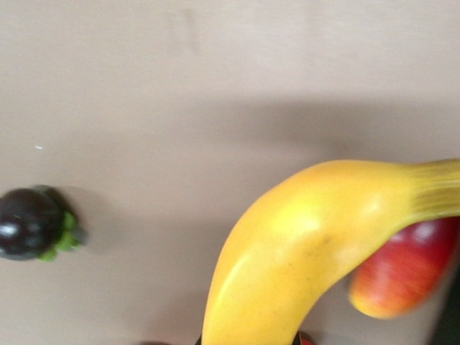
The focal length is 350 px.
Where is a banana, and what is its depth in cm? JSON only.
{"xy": [295, 270], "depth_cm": 10.5}
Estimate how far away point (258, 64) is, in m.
0.252
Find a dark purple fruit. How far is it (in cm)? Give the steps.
Pixel: (25, 223)
Edges: (33, 186), (33, 259)
Size in the image = 259 - 186 = 73 px
Actual size ≈ 6.3 cm
Distance = focal length * actual size / size in the image = 350 * 6.3 / 73 = 30.2 cm
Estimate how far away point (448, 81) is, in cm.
24.3
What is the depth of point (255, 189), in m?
0.292
